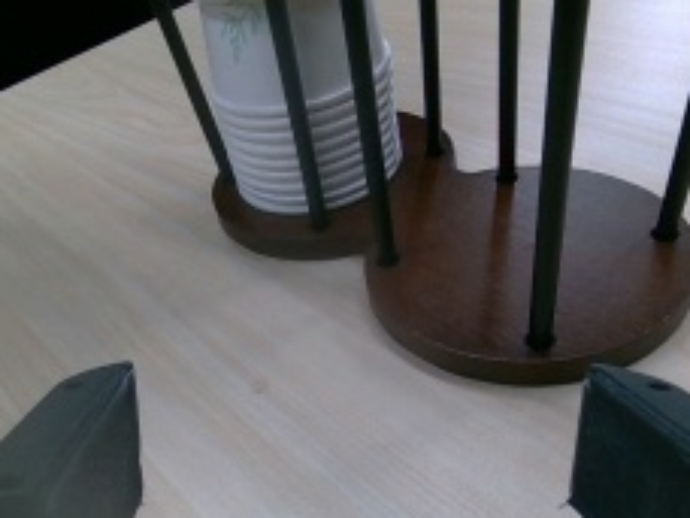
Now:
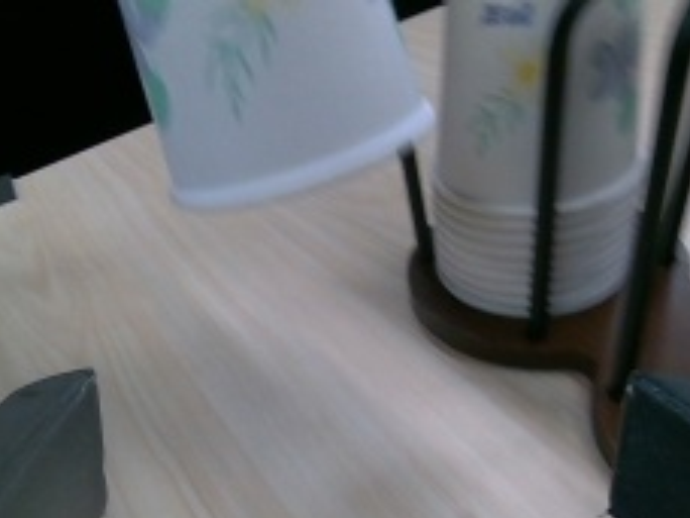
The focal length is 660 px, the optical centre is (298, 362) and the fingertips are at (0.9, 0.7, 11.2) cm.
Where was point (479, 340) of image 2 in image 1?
[275, 241]
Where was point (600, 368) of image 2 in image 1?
[371, 244]
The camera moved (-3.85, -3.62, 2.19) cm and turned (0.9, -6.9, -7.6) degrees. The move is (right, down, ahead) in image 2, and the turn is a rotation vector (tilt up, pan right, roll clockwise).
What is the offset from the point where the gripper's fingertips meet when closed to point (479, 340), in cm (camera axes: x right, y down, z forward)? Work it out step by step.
In image 1: (275, 241)
Lens distortion: small
Corrected for the turn = (275, 241) rotated by (-0.9, 6.9, 7.6) degrees = (370, 254)
Disparity in x = 370 - 479 = -109 px
Pixels from centre = 370 - 298 = 72 px
Depth = (focal length * move right - pixels from centre * move ahead) / disparity = (660 * (-3.85) - 72 * 2.19) / (-109) = (-2541 - 157.68) / (-109) = -2698.68 / (-109) = 24.8 cm
Right of the camera = (x - centre x) * depth / focal length = (479 - 298) * 24.8 / 660 = 6.8 cm
Down from the camera = (y - centre y) * depth / focal length = (340 - 362) * 24.8 / 660 = -0.8 cm
Offset = (right, down, depth) - fingertips = (6.8, -0.8, 24.8) - (0.9, 0.7, 11.2) = (5.9, -1.5, 13.6) cm
If I closed now, would that point be between the fingertips? no
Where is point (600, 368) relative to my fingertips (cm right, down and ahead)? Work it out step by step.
In image 1: (371, 244)
Lens distortion: small
Corrected for the turn = (371, 244) rotated by (-0.9, 6.9, 7.6) degrees = (467, 268)
Disparity in x = 467 - 600 = -133 px
Pixels from centre = 467 - 298 = 169 px
Depth = (focal length * move right - pixels from centre * move ahead) / disparity = (660 * (-3.85) - 169 * 2.19) / (-133) = (-2541 - 370.11) / (-133) = -2911.11 / (-133) = 21.9 cm
Right of the camera = (x - centre x) * depth / focal length = (600 - 298) * 21.9 / 660 = 10.0 cm
Down from the camera = (y - centre y) * depth / focal length = (368 - 362) * 21.9 / 660 = 0.2 cm
Offset = (right, down, depth) - fingertips = (10.0, 0.2, 21.9) - (0.9, 0.7, 11.2) = (9.1, -0.5, 10.7) cm
If I closed now, would that point be between the fingertips? no
